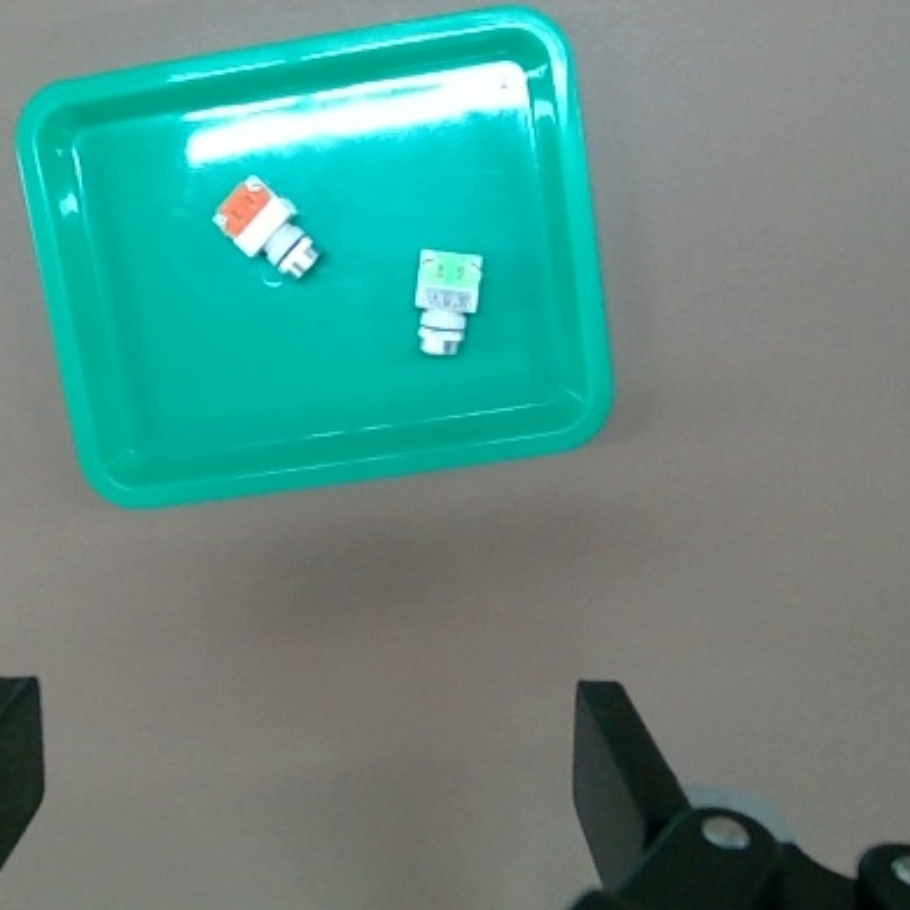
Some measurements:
Give the lateral move that would center the gripper on the green plastic tray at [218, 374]. Round it. Say it as you would aloud. Three inches to the left.
Is the green plastic tray still farther away than 30 inches along the line the tool tip is pointing? True or false? False.
in gripper-cam coordinates, is the green plastic tray an up move or a down move? Up.
